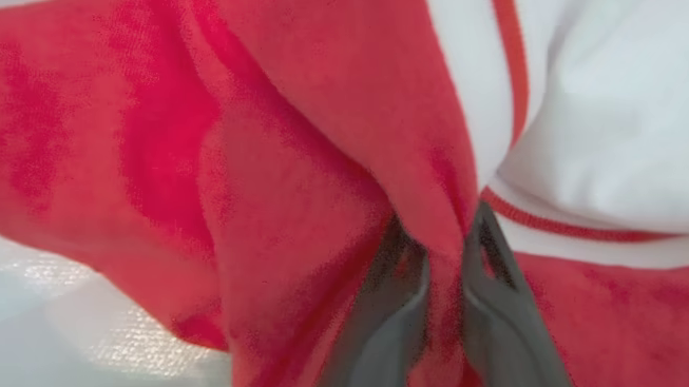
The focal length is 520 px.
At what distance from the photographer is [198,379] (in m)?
0.153

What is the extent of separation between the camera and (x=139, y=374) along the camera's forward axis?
151mm

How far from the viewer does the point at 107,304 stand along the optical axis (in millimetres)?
151

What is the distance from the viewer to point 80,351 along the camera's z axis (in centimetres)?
15.2

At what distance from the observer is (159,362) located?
0.151 m

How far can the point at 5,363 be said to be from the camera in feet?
0.495
